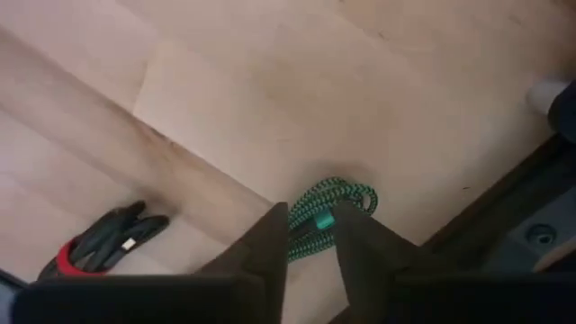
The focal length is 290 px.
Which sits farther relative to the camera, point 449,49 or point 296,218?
point 296,218

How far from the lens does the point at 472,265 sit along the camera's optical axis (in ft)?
0.410

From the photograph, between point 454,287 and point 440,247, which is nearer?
point 454,287

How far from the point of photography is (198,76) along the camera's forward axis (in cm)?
13.3

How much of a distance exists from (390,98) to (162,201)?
135 mm

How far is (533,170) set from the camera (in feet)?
0.390

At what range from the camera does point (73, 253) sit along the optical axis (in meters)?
0.169

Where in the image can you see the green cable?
(326, 214)

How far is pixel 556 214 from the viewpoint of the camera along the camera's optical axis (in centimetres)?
10.9

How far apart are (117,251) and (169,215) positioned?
0.114 feet

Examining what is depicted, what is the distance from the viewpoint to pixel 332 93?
0.126m

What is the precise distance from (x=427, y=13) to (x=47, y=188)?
0.748 feet

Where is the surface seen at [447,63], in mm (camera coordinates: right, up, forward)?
(63, 39, 113)

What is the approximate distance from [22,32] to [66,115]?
4.1 centimetres

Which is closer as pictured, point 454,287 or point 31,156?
point 454,287

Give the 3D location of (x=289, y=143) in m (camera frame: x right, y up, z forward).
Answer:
(0.002, 0.010, 0.140)

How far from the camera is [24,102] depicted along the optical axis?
156 millimetres

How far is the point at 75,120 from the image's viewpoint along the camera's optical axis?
0.155 metres
